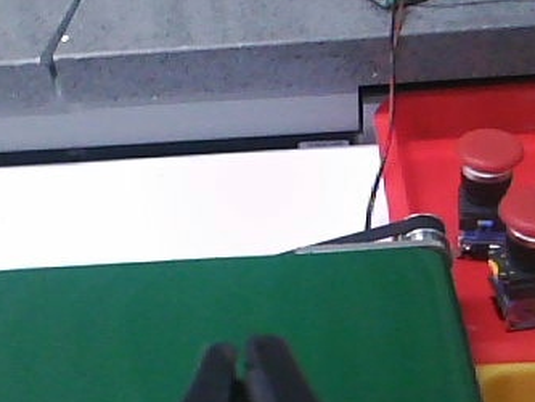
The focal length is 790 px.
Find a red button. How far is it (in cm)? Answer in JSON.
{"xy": [492, 151], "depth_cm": 45.0}
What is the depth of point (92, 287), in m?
0.411
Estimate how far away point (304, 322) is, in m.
0.376
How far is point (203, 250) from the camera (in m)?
0.531
